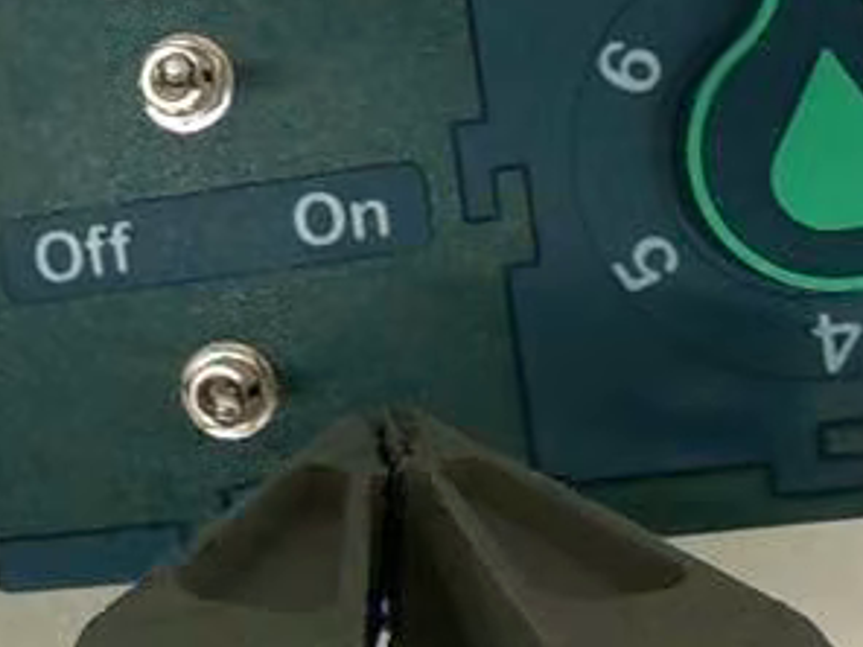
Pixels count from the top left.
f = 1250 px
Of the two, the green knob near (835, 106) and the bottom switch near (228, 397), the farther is the bottom switch.
